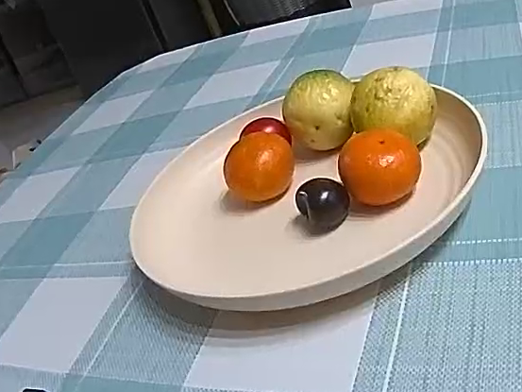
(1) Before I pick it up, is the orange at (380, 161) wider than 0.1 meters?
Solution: Nope.
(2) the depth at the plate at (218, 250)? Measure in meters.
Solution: 0.31 meters.
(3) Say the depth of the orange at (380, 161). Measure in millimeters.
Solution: 274 millimeters.
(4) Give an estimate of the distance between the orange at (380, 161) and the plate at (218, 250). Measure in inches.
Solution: 4 inches.
